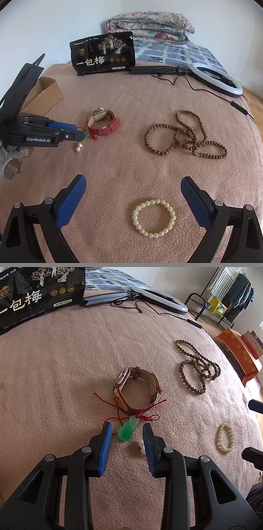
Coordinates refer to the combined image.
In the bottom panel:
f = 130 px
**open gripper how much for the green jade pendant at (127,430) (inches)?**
0.6 in.

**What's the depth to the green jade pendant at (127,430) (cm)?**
12.8 cm.

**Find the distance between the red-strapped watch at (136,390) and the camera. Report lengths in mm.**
160 mm.

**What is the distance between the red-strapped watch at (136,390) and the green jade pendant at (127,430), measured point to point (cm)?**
5.5 cm.

